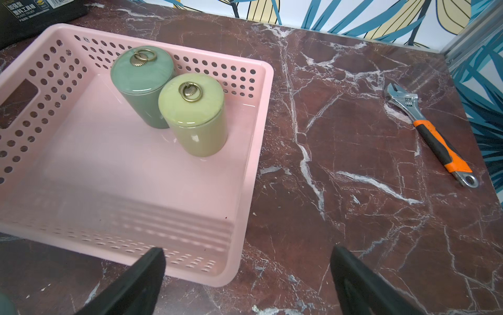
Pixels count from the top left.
Prompt: Coming at the green canister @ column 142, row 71 from the side nearest the gripper: is that from the right or left in the image?
Response: right

Prompt: Suppose the pink basket @ column 105, row 192 gets flicked horizontally so it crosses the whole picture before leaving. Does it go left or right?
Response: right

